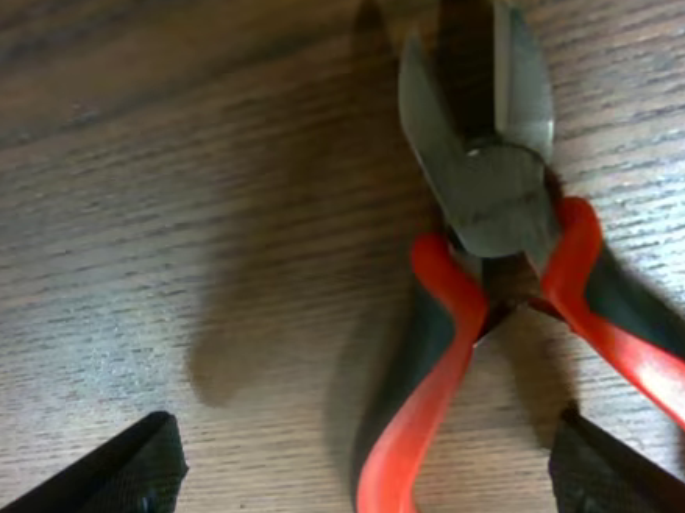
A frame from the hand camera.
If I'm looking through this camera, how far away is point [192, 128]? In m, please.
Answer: 0.072 metres
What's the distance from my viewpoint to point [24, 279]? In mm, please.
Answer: 91 millimetres
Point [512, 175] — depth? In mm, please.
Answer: 60 millimetres
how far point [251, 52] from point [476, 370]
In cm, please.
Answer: 6.3 centimetres
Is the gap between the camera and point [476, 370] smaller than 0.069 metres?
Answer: no
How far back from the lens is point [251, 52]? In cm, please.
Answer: 6.6 centimetres
